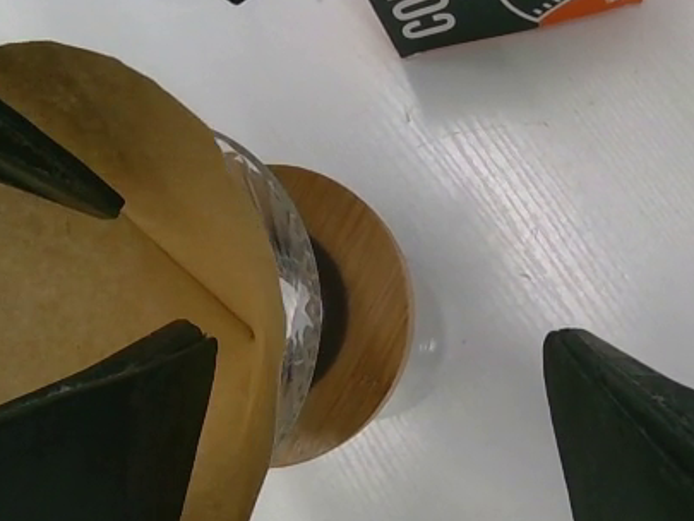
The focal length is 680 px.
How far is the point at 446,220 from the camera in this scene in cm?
35.6

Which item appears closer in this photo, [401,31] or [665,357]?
[665,357]

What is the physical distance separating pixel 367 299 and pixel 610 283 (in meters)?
0.170

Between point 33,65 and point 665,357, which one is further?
point 665,357

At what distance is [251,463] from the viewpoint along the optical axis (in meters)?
0.133

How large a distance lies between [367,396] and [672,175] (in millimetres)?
213

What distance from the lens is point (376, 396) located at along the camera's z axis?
0.210m

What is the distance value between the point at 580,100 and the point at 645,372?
0.877 ft

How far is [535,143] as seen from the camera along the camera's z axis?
1.141ft

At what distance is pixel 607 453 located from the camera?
0.107 metres

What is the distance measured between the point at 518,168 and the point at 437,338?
99 mm

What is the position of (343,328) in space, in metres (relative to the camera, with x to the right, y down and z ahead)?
(-0.001, 0.022, 0.216)

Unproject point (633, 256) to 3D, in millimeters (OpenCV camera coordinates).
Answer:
(143, -2, 328)

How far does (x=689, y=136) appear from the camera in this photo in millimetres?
326

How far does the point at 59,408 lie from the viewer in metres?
0.093

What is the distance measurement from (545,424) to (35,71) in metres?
0.278

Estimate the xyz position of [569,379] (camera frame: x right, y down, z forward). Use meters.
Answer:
(0.043, 0.023, 0.129)

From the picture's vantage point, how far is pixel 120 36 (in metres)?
0.428

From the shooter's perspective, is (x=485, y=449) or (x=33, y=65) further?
(x=485, y=449)

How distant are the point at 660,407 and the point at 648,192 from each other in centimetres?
26.7

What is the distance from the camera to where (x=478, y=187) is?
353 millimetres

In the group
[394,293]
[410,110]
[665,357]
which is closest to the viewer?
[394,293]

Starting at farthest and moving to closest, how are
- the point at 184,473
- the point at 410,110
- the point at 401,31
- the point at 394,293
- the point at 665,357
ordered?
the point at 410,110
the point at 401,31
the point at 665,357
the point at 394,293
the point at 184,473
